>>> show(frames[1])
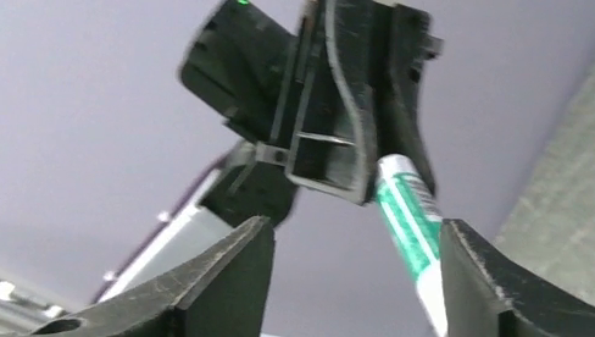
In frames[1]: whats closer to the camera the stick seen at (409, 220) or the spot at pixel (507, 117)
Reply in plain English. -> Between the stick seen at (409, 220) and the spot at pixel (507, 117), the one closer to the camera is the stick seen at (409, 220).
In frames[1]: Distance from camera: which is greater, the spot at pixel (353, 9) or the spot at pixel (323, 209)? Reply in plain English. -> Of the spot at pixel (353, 9) and the spot at pixel (323, 209), the one sitting further away is the spot at pixel (323, 209).
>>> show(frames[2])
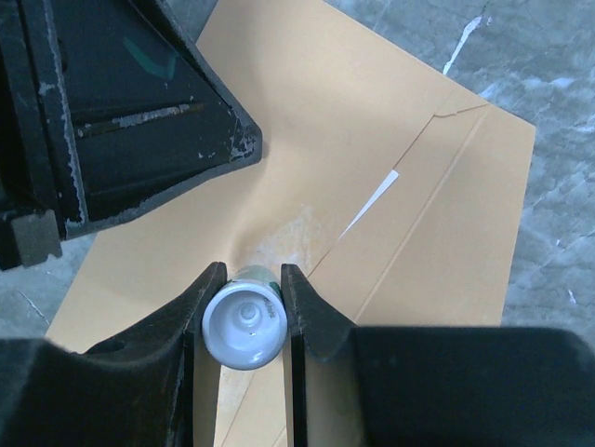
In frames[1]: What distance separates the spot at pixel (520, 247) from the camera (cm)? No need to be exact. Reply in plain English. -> The spot at pixel (520, 247) sits 70 centimetres from the camera.
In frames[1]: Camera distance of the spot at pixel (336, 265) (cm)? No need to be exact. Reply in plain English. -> The picture puts the spot at pixel (336, 265) at a depth of 81 centimetres.
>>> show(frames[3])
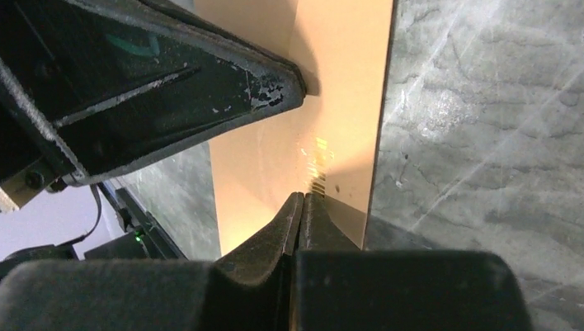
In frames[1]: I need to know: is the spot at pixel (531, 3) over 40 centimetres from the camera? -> Yes.
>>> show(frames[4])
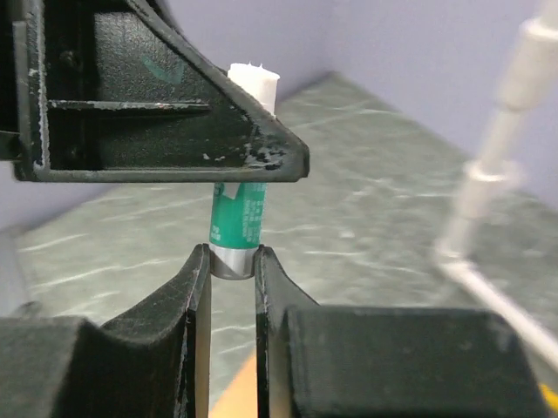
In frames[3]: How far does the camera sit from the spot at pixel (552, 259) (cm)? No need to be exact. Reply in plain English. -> The estimated depth of the spot at pixel (552, 259) from the camera is 8 centimetres.
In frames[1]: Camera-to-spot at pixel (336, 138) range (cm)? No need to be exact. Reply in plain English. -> Seen from the camera, the spot at pixel (336, 138) lies at a depth of 25 centimetres.
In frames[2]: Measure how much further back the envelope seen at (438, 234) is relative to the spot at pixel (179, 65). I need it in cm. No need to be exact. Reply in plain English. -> The range offset of the envelope seen at (438, 234) beyond the spot at pixel (179, 65) is 5 centimetres.
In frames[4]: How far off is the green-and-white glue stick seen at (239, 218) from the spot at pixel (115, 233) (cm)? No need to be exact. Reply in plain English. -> In the real scene, the spot at pixel (115, 233) and the green-and-white glue stick seen at (239, 218) are separated by 54 centimetres, point to point.
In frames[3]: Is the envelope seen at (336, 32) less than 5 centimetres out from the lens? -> No.
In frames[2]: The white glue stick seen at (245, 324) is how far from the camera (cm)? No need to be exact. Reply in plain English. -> The z-distance from the camera to the white glue stick seen at (245, 324) is 11 centimetres.
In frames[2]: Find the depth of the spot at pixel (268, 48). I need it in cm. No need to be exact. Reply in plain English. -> Seen from the camera, the spot at pixel (268, 48) lies at a depth of 15 centimetres.
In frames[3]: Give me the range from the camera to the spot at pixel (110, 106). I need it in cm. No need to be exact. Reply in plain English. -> The picture puts the spot at pixel (110, 106) at a depth of 12 centimetres.
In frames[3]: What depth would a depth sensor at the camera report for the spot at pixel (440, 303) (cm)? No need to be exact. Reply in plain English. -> The z-distance from the camera to the spot at pixel (440, 303) is 3 centimetres.
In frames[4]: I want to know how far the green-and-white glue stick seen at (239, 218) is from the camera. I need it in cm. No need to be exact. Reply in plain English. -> Seen from the camera, the green-and-white glue stick seen at (239, 218) lies at a depth of 13 centimetres.
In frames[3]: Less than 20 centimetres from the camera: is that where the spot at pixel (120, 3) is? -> Yes.
